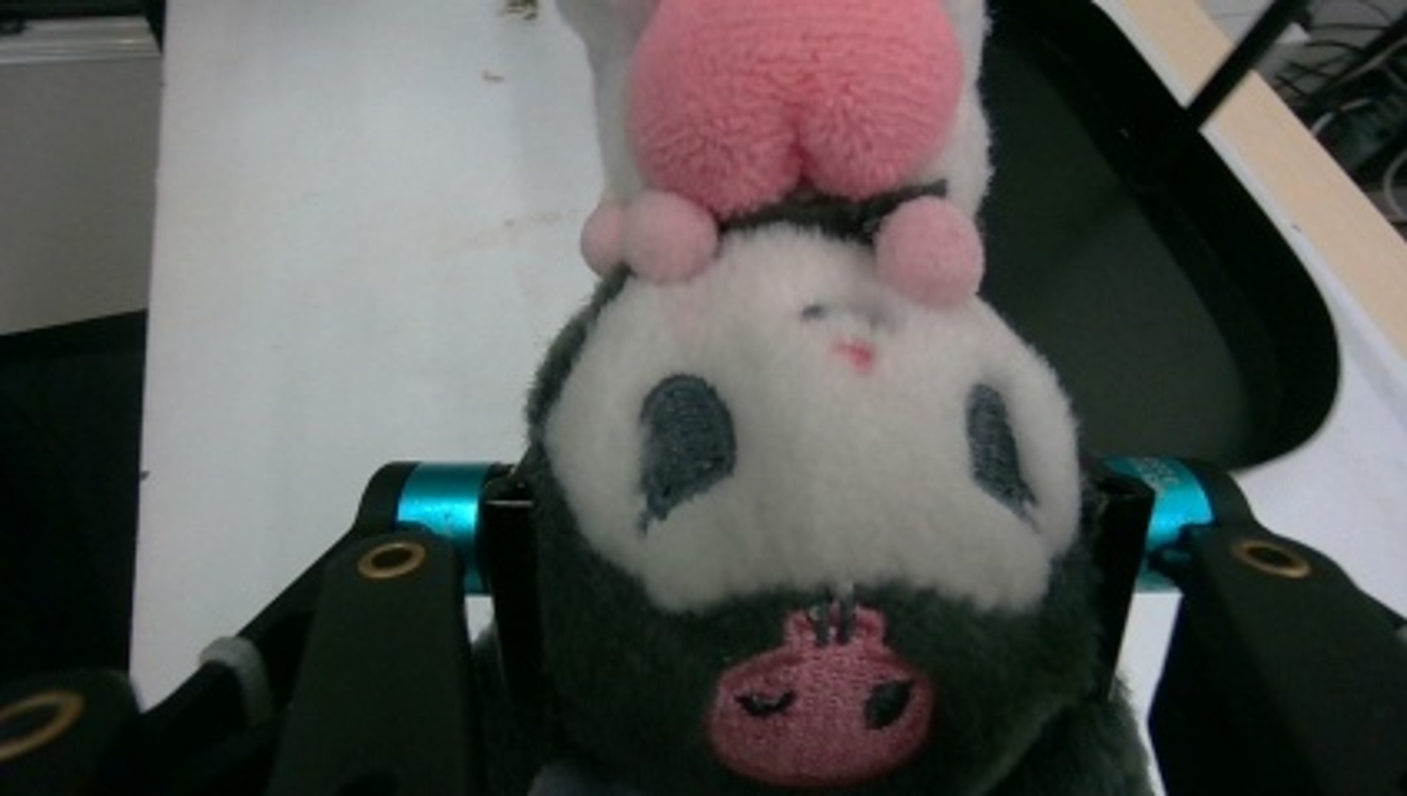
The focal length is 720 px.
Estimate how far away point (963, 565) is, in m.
0.066
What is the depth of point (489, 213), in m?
0.310
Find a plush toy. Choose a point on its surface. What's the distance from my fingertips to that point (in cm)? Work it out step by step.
Where the fingertips would meet: pixel (760, 439), depth ≈ 11.2 cm
Plush toy: pixel (817, 575), depth ≈ 6.4 cm
Ahead = object depth - fingertip depth = 6.4 - 11.2 = -4.8 cm
Right of the fingertips ≈ 0.1 cm
Down from the fingertips ≈ 0.9 cm
Total distance = √(ahead² + right² + down²) = √((-4.8)² + 0.1² + 0.9²) = 4.9 cm
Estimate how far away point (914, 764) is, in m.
0.069
